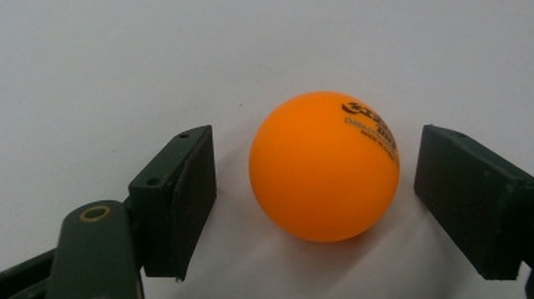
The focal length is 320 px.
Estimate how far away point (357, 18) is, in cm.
14.5
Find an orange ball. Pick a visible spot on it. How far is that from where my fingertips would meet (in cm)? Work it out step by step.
Where the fingertips would meet: pixel (312, 149), depth: about 11.2 cm
Orange ball: pixel (325, 158), depth: about 7.2 cm
Ahead = object depth - fingertip depth = 7.2 - 11.2 = -4.0 cm
Right of the fingertips: about 0.0 cm
Down from the fingertips: about 0.1 cm
Total distance = sqrt(ahead^2 + right^2 + down^2) = sqrt((-4.0)^2 + 0.0^2 + 0.1^2) = 4.0 cm
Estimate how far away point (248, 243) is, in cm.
9.8
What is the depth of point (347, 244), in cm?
9.7
